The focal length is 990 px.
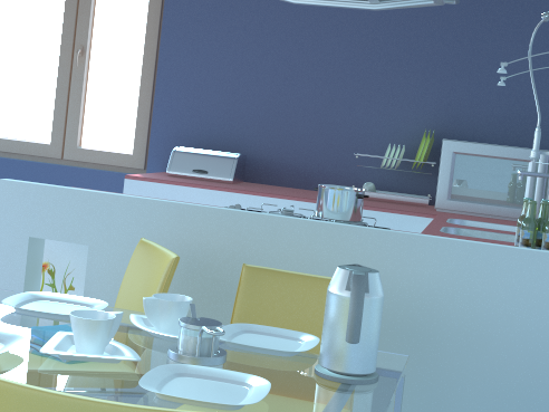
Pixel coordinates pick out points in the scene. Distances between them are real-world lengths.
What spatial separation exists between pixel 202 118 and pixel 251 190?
780 millimetres

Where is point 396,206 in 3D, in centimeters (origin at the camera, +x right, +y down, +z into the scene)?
(60, 0, 488)

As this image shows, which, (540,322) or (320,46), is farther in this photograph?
(320,46)

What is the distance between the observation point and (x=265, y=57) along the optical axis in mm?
5334

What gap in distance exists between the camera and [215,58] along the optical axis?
540cm

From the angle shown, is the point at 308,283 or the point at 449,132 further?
the point at 449,132

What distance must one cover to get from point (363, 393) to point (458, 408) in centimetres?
118

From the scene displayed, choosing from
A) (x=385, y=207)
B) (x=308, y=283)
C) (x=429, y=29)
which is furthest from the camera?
(x=429, y=29)

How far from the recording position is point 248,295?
2.68 metres

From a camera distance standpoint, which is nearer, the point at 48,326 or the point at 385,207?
the point at 48,326

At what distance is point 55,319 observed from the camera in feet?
7.40

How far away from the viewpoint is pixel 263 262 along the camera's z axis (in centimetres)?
313

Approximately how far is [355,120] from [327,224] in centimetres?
224

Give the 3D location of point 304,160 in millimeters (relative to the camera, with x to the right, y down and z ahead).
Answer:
(159, -247, 5320)

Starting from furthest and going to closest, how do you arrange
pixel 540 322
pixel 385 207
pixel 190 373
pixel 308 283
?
pixel 385 207
pixel 540 322
pixel 308 283
pixel 190 373

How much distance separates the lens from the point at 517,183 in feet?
15.5

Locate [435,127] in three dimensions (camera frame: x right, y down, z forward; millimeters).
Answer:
(839, -408, 5158)

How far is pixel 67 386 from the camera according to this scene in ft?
5.73

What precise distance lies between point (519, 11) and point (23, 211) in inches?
114

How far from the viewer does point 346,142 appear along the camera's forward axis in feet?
17.3

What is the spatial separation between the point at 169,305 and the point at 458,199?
2836 mm

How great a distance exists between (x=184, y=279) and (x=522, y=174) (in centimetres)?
149

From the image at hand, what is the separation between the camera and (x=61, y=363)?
1.89m
